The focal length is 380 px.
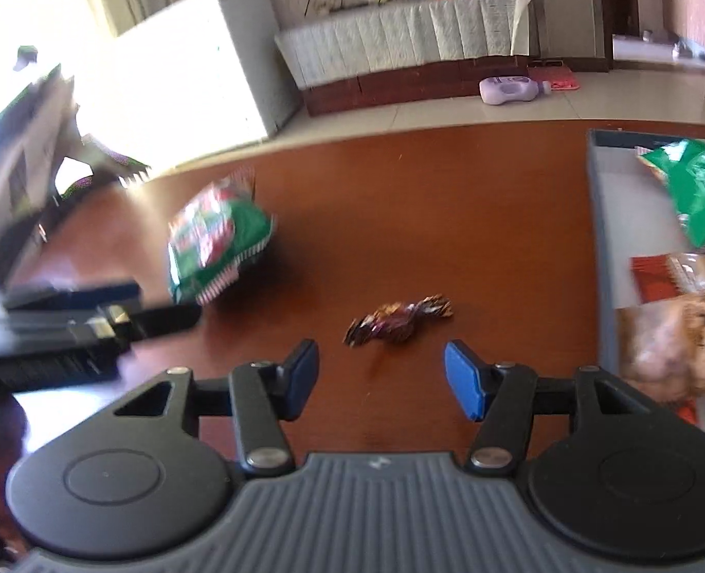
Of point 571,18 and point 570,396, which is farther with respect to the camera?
point 571,18

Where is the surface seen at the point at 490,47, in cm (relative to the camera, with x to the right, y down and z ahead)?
(61.0, -107.9, 138.5)

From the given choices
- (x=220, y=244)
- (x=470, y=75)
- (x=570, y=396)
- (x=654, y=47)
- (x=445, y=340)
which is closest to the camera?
(x=570, y=396)

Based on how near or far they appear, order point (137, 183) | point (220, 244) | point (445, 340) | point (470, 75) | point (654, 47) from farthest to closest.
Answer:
point (654, 47)
point (470, 75)
point (137, 183)
point (220, 244)
point (445, 340)

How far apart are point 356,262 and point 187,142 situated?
2122 millimetres

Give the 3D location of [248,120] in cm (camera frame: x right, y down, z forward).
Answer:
(-55.6, -84.6, 178.5)

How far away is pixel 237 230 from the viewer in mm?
274

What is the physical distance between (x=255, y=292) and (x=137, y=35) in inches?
82.16

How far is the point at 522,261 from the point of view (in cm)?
23.0

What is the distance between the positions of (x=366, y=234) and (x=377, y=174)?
0.308ft

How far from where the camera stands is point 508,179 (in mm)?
295

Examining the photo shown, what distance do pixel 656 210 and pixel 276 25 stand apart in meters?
2.270

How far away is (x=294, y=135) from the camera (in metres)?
1.849

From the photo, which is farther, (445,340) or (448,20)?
(448,20)

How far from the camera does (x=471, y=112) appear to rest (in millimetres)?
1477

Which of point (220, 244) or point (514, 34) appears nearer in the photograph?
point (220, 244)

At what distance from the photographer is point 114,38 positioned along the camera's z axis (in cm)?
164.5

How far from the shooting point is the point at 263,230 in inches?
10.92

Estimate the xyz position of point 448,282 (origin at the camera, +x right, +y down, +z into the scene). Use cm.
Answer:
(6.1, -0.2, 23.8)

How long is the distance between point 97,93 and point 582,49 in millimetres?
2891

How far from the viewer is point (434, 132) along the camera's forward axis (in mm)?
394

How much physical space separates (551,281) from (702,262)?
9.8 cm

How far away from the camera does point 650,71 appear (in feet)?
4.671
